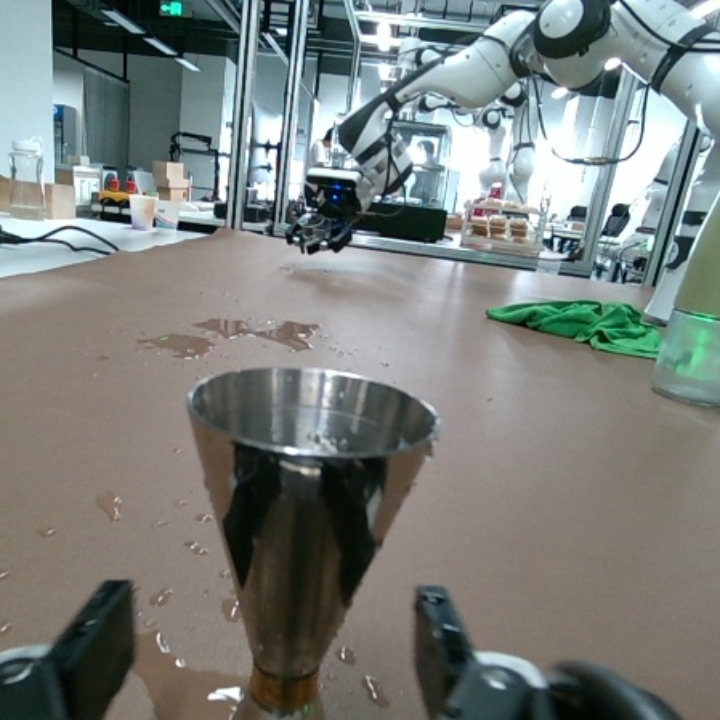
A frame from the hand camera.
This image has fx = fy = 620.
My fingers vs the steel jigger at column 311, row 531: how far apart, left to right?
Taken left-right from the claw, the steel jigger at column 311, row 531 is located 0.4 inches to the right.
